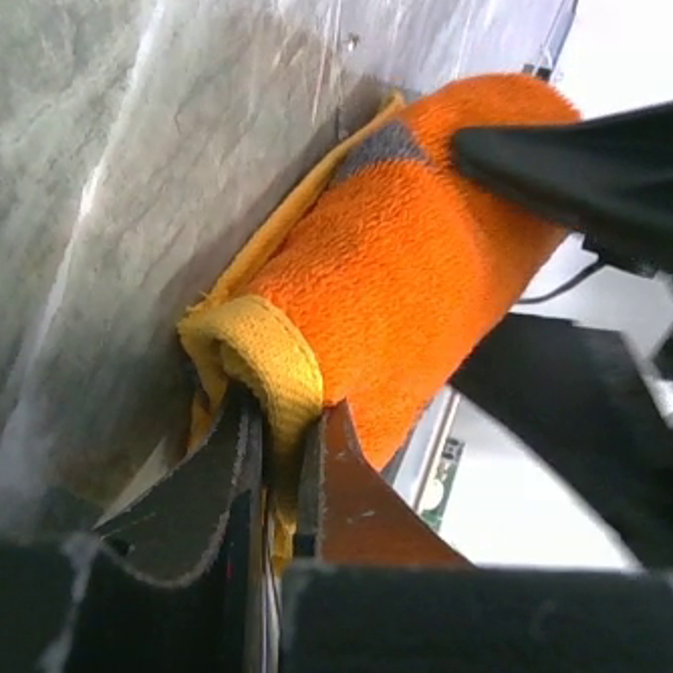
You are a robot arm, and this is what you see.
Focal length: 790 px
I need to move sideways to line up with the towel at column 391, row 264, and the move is 18 mm to the right.
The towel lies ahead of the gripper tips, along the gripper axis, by 26 mm.
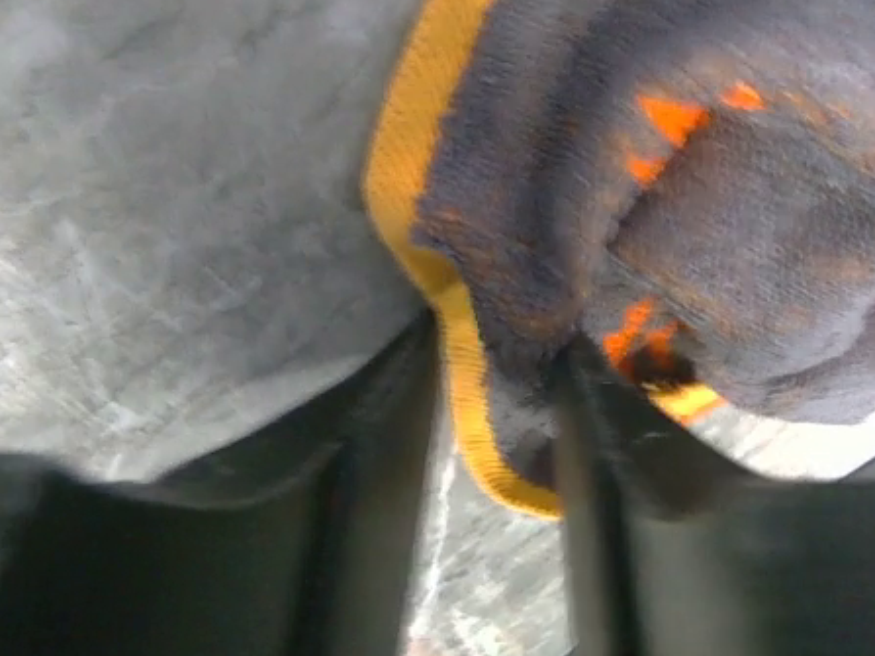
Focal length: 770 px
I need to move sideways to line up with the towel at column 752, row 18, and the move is 38 mm to the right.
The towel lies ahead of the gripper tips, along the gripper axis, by 11 mm.
